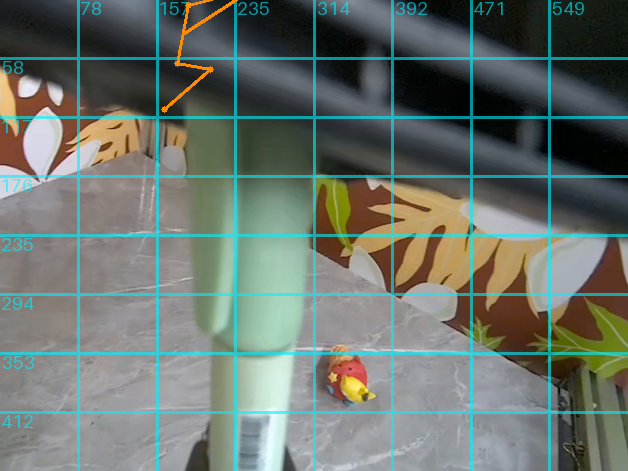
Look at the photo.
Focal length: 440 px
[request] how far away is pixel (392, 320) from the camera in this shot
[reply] 60.0cm
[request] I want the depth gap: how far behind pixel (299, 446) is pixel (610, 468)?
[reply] 10.9cm
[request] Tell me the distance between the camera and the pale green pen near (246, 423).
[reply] 6.1cm
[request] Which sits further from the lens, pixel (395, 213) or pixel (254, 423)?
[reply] Pixel (395, 213)
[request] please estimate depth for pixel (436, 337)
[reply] 60.0cm
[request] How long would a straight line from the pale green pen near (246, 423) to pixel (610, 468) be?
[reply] 58.6cm
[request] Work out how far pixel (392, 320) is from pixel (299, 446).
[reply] 23.3cm
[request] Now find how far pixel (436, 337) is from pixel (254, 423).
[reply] 57.0cm
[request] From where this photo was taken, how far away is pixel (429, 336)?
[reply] 59.9cm
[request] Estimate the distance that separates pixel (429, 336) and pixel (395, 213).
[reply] 16.7cm
